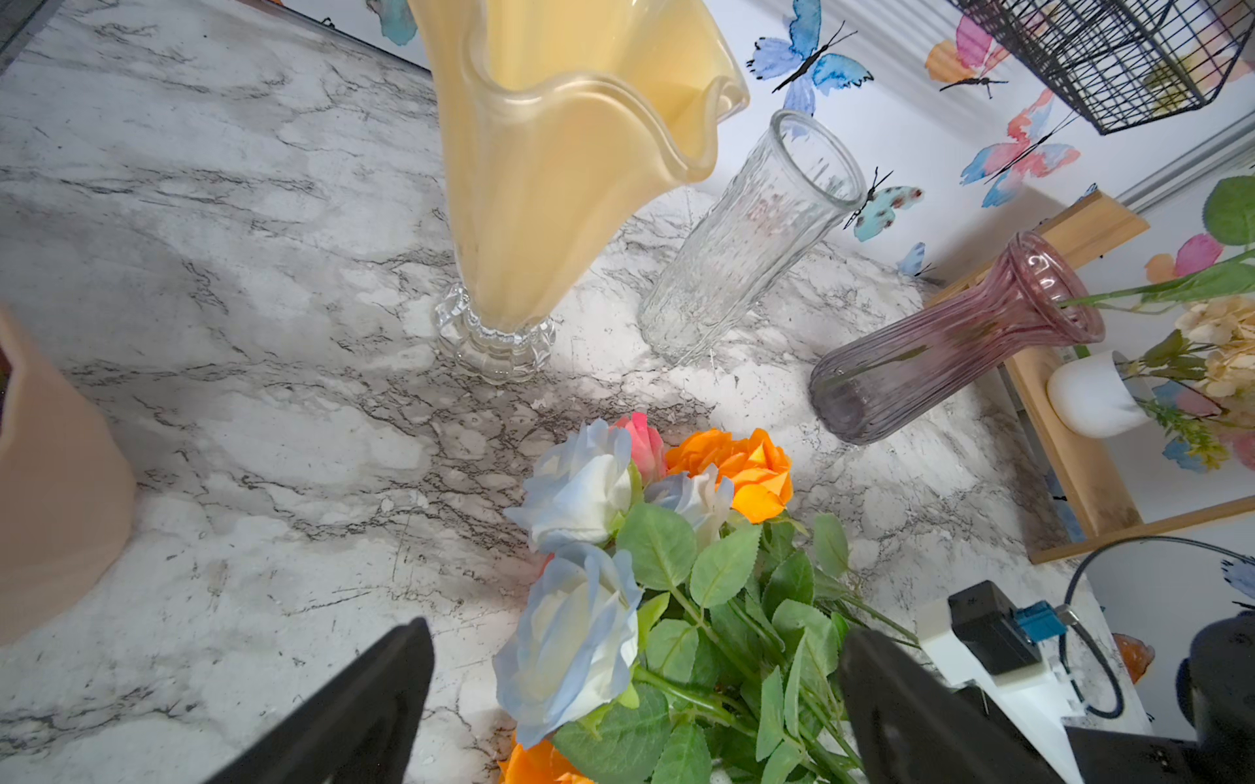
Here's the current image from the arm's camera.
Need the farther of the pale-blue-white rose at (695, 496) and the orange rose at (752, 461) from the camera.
orange rose
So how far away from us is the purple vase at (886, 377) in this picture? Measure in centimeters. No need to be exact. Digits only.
41
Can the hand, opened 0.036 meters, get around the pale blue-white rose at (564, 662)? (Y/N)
N
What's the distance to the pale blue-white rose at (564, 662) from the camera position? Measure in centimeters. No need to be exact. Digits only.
17
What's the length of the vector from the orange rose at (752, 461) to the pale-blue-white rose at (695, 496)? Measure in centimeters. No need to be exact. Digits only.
7
